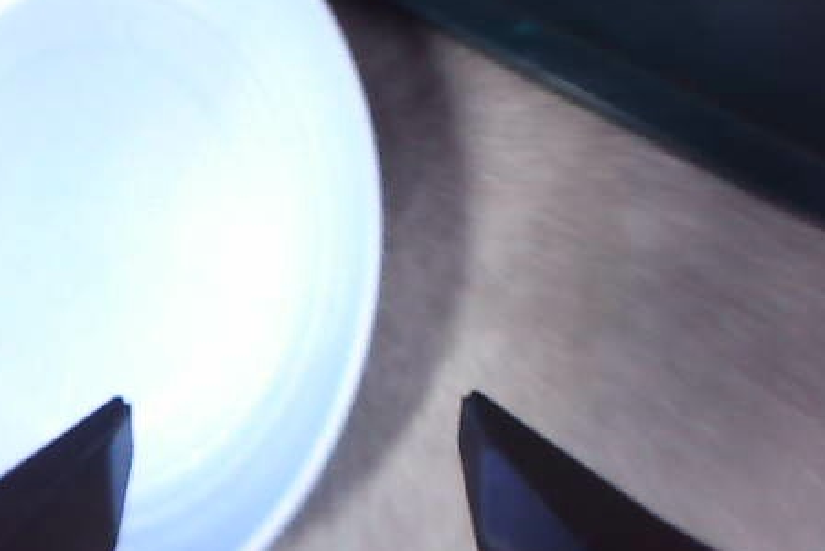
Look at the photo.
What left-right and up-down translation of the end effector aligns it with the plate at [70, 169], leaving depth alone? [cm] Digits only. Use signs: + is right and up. (-6.6, 0.0)
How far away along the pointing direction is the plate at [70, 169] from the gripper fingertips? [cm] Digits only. 12.5
